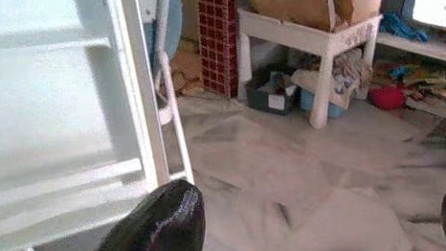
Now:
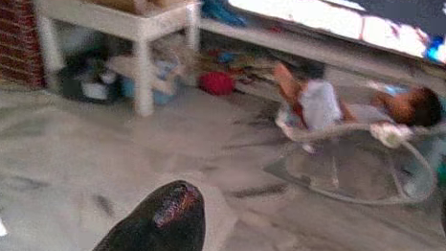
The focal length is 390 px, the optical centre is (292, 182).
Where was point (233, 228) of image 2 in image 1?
out of view
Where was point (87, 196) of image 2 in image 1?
[269, 203]
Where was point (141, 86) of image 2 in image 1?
[319, 100]
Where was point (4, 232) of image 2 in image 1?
hidden
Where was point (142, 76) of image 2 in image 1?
[322, 89]
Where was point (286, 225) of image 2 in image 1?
out of view
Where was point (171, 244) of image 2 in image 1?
on the gripper
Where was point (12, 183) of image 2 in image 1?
[209, 183]
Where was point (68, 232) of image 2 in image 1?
[254, 236]
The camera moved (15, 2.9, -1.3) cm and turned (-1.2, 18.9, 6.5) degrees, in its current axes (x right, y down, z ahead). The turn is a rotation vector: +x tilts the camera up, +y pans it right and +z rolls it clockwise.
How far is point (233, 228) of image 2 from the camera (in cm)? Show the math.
Match in image 1: out of view, so can't triangulate
Estimated depth ~ 113.9 cm
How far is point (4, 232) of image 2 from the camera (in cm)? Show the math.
Match in image 1: hidden, so can't triangulate
Estimated depth ~ 98.4 cm
